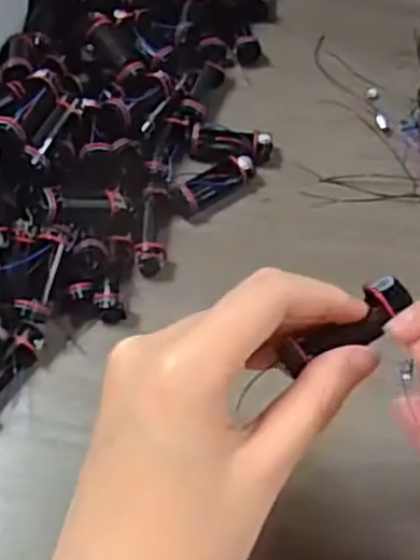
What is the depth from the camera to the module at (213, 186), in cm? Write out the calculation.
Edge pixels: (174, 205), (255, 165)
True size across the line of sight: about 4.9 cm
Apparent size = sqrt((255 - 174)^2 + (205 - 165)^2) = 90 px
Focal length: about 780 px
Depth = focal length * true size / apparent size = 780 * 4.9 / 90 = 42.5 cm
